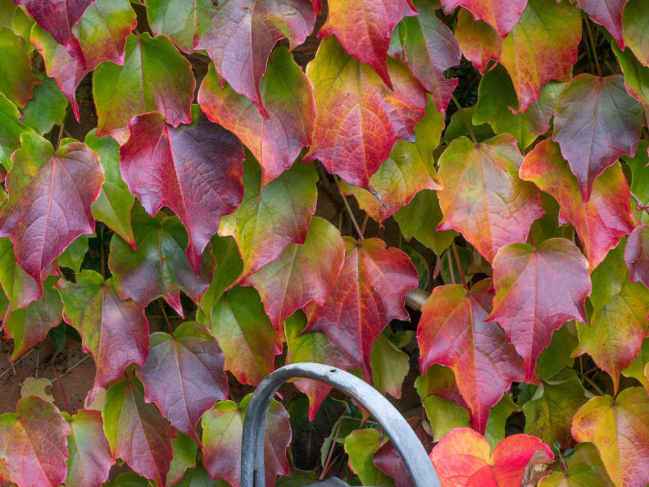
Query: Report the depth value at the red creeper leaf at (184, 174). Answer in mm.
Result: 1190mm
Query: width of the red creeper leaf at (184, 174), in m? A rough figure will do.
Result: 0.11m
